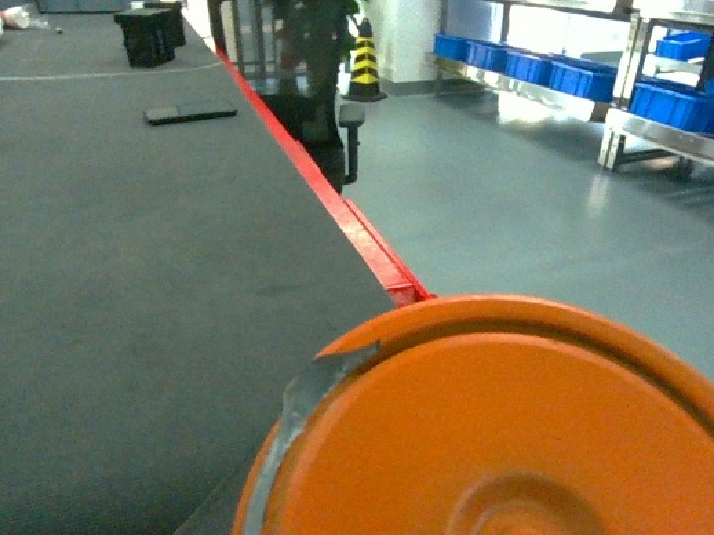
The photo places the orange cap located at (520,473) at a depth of 9.9 centimetres.
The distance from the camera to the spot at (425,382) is 10.7 centimetres.
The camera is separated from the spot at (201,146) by 93.4 centimetres.
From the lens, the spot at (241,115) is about 109.7 centimetres away.
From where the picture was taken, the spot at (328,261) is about 59.5 centimetres away.
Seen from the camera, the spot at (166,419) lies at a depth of 39.4 centimetres.
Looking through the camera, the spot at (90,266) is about 58.1 centimetres away.
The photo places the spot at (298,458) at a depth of 10.2 centimetres.
